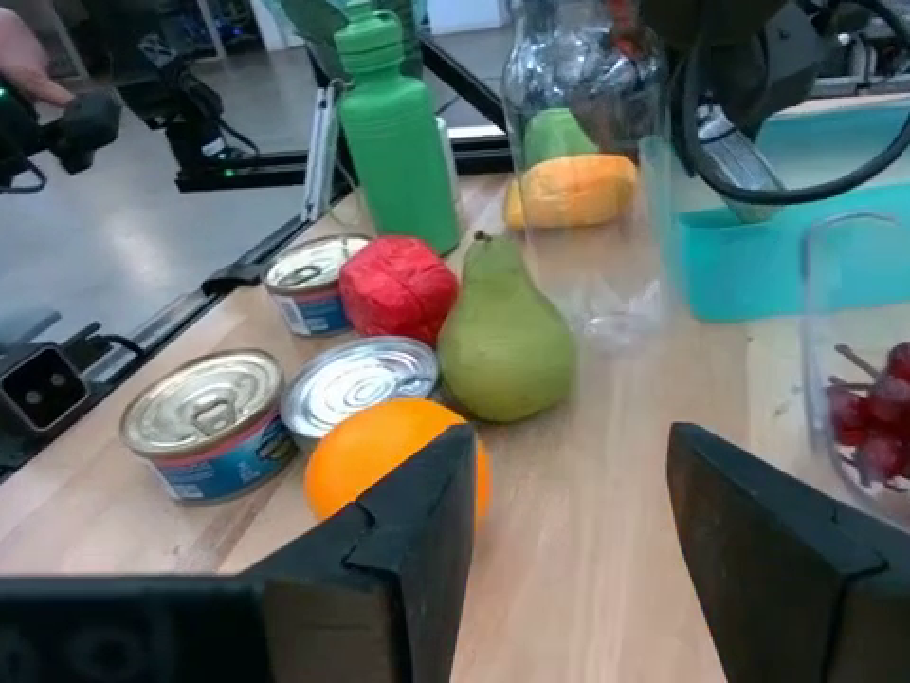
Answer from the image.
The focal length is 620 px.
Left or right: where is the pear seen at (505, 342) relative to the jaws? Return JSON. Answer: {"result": "left"}
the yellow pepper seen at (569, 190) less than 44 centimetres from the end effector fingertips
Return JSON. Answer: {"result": true}
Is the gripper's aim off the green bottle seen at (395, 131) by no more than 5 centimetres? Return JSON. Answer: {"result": false}
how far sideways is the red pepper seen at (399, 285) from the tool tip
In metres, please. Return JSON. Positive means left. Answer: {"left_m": 0.079}
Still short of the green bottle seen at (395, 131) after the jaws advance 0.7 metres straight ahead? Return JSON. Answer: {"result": false}
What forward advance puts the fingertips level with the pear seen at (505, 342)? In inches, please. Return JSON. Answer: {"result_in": 7.9}
